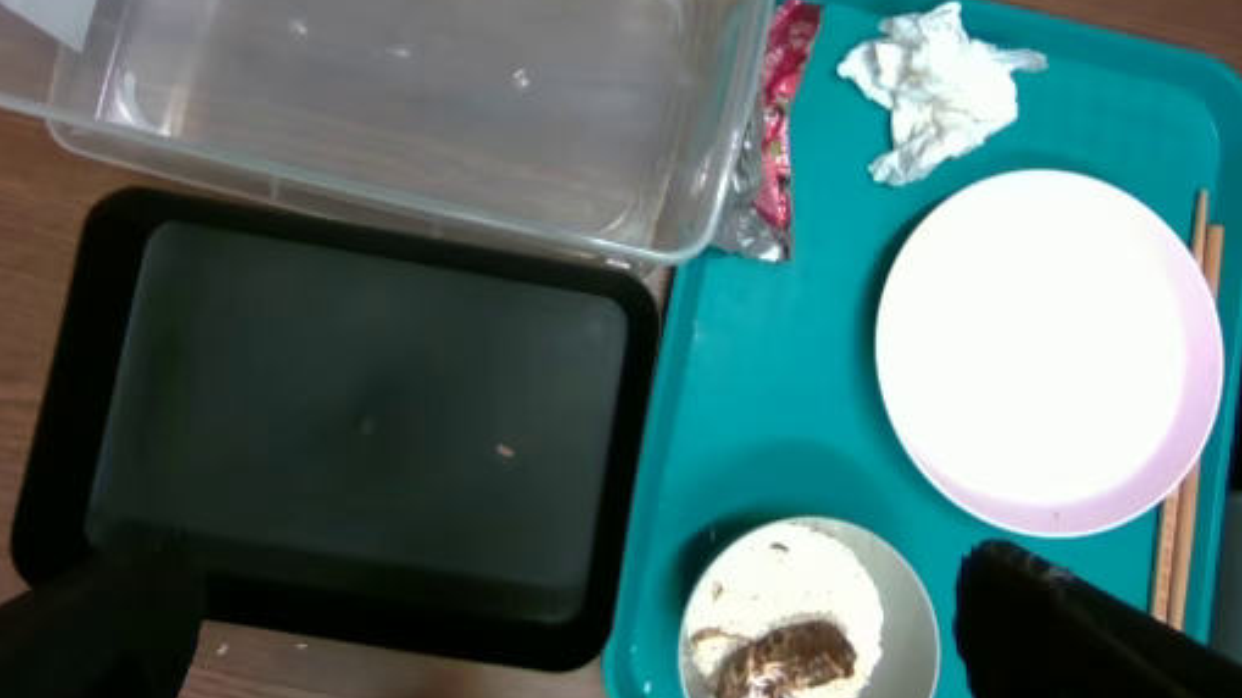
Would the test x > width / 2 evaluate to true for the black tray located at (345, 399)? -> no
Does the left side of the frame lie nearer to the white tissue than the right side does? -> no
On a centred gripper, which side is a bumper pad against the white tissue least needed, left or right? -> left
